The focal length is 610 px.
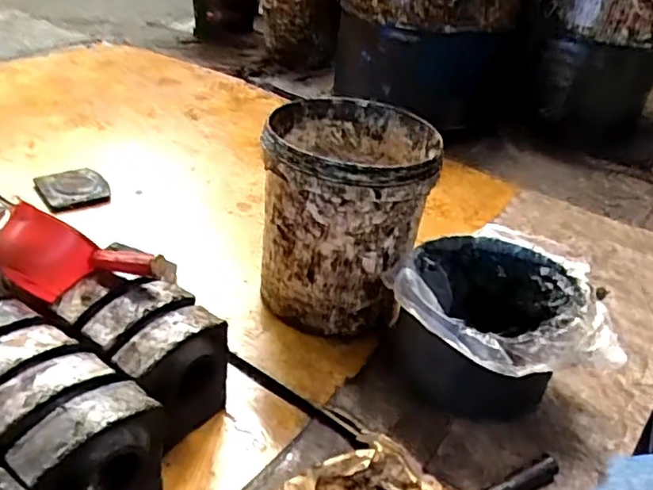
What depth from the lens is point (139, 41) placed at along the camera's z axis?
6.876ft

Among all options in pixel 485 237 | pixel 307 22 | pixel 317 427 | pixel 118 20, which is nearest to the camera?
pixel 317 427

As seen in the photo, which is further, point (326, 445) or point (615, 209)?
point (615, 209)

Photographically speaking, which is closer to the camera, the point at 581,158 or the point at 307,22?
the point at 581,158

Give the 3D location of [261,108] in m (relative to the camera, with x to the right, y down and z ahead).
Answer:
(-0.173, -0.363, 1.630)

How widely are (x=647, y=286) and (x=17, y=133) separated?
1.44 metres

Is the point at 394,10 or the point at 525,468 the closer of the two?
the point at 525,468

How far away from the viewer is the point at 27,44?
2035mm

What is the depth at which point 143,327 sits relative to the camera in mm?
805

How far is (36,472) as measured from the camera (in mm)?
627

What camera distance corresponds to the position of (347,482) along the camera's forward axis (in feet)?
2.68

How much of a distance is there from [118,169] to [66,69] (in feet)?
2.13

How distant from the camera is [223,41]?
6.511 ft

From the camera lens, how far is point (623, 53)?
134.5 cm

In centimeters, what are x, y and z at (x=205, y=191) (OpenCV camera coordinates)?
(-26.8, -11.9, 136.2)

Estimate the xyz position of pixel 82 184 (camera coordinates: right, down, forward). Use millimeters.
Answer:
(-521, -129, 1310)

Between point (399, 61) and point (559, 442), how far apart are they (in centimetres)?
94.0

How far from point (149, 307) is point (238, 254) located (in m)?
0.38

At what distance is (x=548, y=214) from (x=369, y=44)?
579 millimetres

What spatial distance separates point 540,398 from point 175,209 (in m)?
0.79

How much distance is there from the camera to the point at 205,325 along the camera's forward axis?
2.704 ft

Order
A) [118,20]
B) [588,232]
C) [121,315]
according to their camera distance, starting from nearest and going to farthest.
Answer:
1. [121,315]
2. [588,232]
3. [118,20]

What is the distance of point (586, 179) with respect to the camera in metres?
1.42
